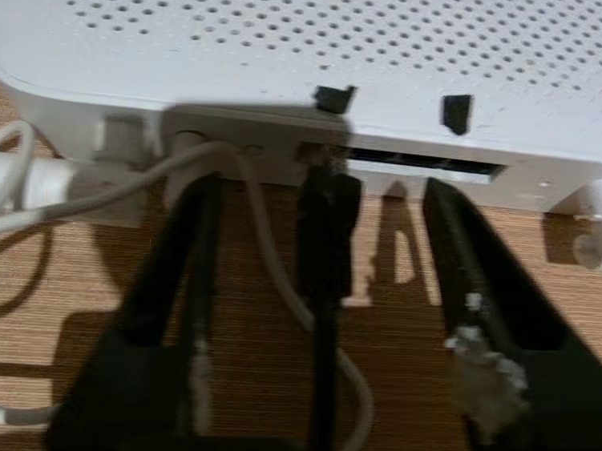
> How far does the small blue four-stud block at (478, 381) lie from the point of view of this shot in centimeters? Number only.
no small blue four-stud block in view
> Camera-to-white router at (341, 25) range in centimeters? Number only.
13.5
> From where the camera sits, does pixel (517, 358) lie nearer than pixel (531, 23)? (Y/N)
Y
